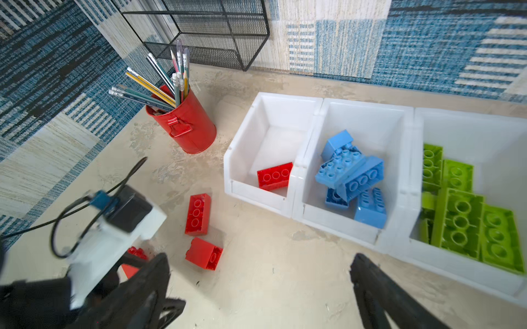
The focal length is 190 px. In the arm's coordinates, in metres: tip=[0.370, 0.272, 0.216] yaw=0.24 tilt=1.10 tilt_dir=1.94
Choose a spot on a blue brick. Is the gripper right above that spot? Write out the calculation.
Blue brick: pixel (370, 214)
Where the gripper would land: (294, 289)
Offset right in the image ≈ 0.104 m
Offset up in the image ≈ 0.067 m
Image right, in the arm's axes = (cos(yaw), sin(yaw)) = (cos(0.24), sin(0.24)) = (0.971, 0.238)
Image up, in the arm's axes = (-sin(yaw), cos(yaw)) = (-0.238, 0.971)
Move = offset right * image right + offset up * image up = 0.104 * (0.971, 0.238) + 0.067 * (-0.238, 0.971) = (0.085, 0.090) m
Target = tip + move = (0.370, 0.272) + (0.085, 0.090) = (0.455, 0.362) m
Distance to move = sqrt(0.085^2 + 0.090^2) = 0.124 m
Lined up (within 0.02 m)? 0.124 >= 0.02, so no
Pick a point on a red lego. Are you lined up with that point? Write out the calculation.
Red lego: pixel (273, 177)
Where the gripper would land: (294, 289)
Offset right in the image ≈ -0.016 m
Offset up in the image ≈ 0.149 m
Image right, in the arm's axes = (cos(yaw), sin(yaw)) = (cos(0.24), sin(0.24)) = (0.971, 0.238)
Image up, in the arm's axes = (-sin(yaw), cos(yaw)) = (-0.238, 0.971)
Move = offset right * image right + offset up * image up = -0.016 * (0.971, 0.238) + 0.149 * (-0.238, 0.971) = (-0.051, 0.141) m
Target = tip + move = (0.370, 0.272) + (-0.051, 0.141) = (0.319, 0.413) m
Distance to move = sqrt((-0.051)^2 + 0.141^2) = 0.150 m
Lined up (within 0.02 m)? 0.150 >= 0.02, so no
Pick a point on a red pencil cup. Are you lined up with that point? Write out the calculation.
Red pencil cup: pixel (187, 124)
Where the gripper would land: (294, 289)
Offset right in the image ≈ -0.164 m
Offset up in the image ≈ 0.245 m
Image right, in the arm's axes = (cos(yaw), sin(yaw)) = (cos(0.24), sin(0.24)) = (0.971, 0.238)
Image up, in the arm's axes = (-sin(yaw), cos(yaw)) = (-0.238, 0.971)
Move = offset right * image right + offset up * image up = -0.164 * (0.971, 0.238) + 0.245 * (-0.238, 0.971) = (-0.218, 0.199) m
Target = tip + move = (0.370, 0.272) + (-0.218, 0.199) = (0.152, 0.471) m
Distance to move = sqrt((-0.218)^2 + 0.199^2) = 0.295 m
Lined up (within 0.02 m)? 0.295 >= 0.02, so no
